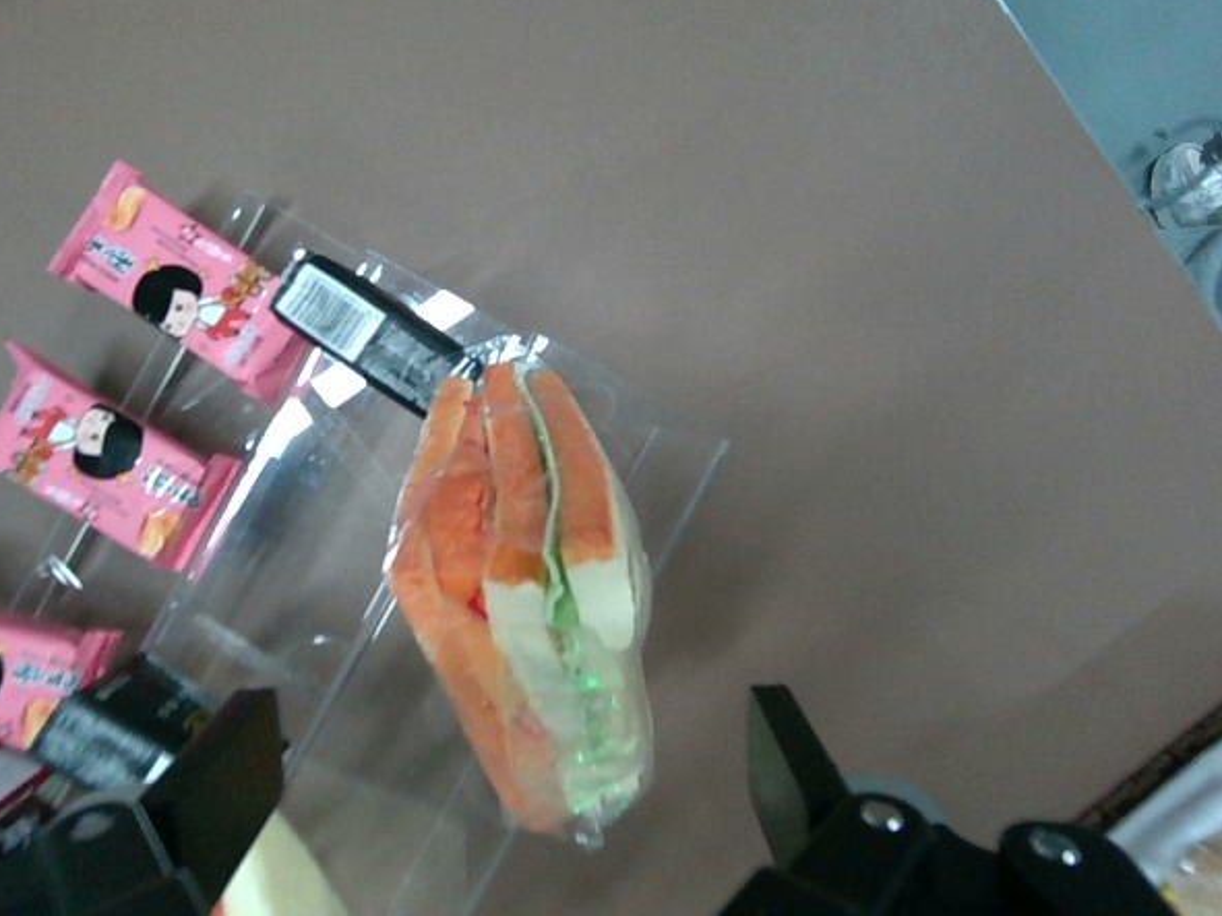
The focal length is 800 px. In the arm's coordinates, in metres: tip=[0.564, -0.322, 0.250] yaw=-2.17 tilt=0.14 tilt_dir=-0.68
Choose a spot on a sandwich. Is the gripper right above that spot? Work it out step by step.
Sandwich: pixel (520, 584)
Where the gripper would land: (528, 656)
Gap right in the image ≈ -0.001 m
Gap up in the image ≈ 0.020 m
Image right, in the arm's axes = (cos(yaw), sin(yaw)) = (cos(-2.17), sin(-2.17)) = (-0.564, -0.826)
Image up, in the arm's axes = (-sin(yaw), cos(yaw)) = (0.826, -0.564)
Move = gap right · image right + gap up · image up = -0.001 · (-0.564, -0.826) + 0.020 · (0.826, -0.564) = (0.017, -0.010) m
New position = tip + move = (0.564, -0.322) + (0.017, -0.010) = (0.581, -0.332) m
Length of the move = √(0.017² + (-0.010)²) = 0.01972 m
Lined up (within 0.02 m)? 0.01972 < 0.02, so yes
